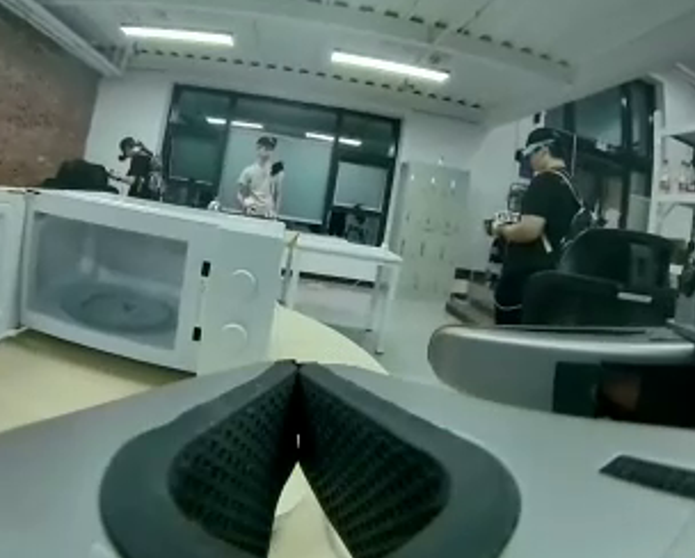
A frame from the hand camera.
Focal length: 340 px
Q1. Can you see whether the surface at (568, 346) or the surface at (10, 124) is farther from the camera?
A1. The surface at (10, 124).

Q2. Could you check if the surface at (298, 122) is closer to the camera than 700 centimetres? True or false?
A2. True.

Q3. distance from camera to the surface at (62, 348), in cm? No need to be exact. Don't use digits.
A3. Forty-seven centimetres.

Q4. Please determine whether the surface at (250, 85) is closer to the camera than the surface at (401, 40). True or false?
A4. False.

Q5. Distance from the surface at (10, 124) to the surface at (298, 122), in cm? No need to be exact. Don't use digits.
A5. Three hundred fifty-one centimetres.

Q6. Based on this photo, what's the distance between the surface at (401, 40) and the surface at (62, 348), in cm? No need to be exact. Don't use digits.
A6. Three hundred twenty-five centimetres.

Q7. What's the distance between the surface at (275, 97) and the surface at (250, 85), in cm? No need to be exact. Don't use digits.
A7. Thirty-nine centimetres.

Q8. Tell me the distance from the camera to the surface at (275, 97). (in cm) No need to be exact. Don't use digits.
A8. Four hundred twelve centimetres.

